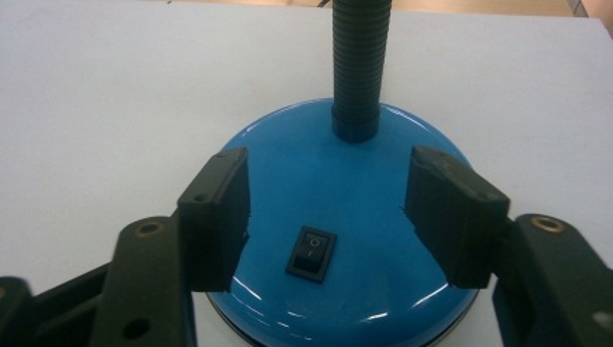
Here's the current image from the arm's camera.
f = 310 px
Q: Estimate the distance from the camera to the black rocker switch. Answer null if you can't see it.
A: ~0.123 m.
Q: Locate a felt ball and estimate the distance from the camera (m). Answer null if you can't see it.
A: null
